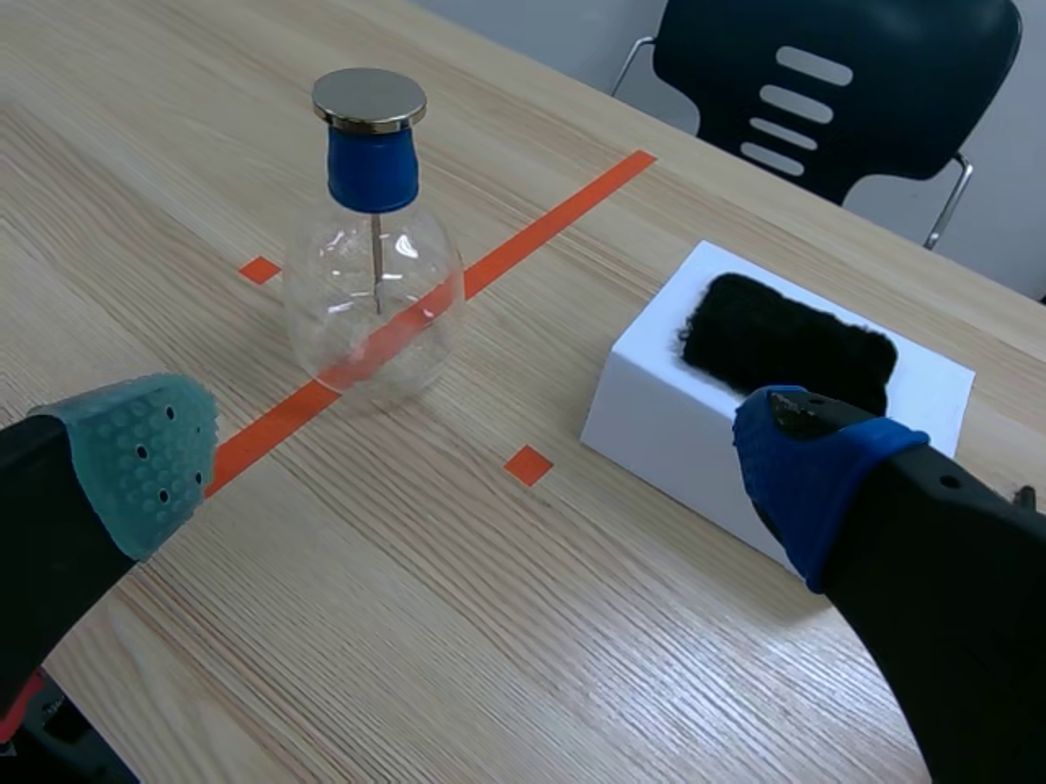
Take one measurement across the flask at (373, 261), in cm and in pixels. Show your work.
Physical span ≈ 16.1 cm
Opposite edges: (373, 69), (373, 402)
Span in the image = 402 - 69 = 333 px
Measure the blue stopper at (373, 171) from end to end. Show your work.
Physical span ≈ 3.7 cm
Opposite edges: (329, 170), (417, 172)
Span in the image = sqrt((417 - 329)^2 + (172 - 170)^2) = 88 px
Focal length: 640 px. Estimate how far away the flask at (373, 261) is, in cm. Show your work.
Depth = focal length * physical span / span in the image = 640 * 16.1 / 333 = 30.9 cm
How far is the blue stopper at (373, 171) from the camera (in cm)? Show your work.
Depth = focal length * physical span / span in the image = 640 * 3.7 / 88 = 26.9 cm
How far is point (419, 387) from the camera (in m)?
0.354
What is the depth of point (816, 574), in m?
0.094
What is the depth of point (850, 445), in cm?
8.5
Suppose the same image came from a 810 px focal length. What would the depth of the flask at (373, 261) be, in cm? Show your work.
Depth = focal length * physical span / span in the image = 810 * 16.1 / 333 = 39.2 cm
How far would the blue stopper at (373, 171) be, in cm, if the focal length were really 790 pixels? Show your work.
Depth = focal length * physical span / span in the image = 790 * 3.7 / 88 = 33.2 cm
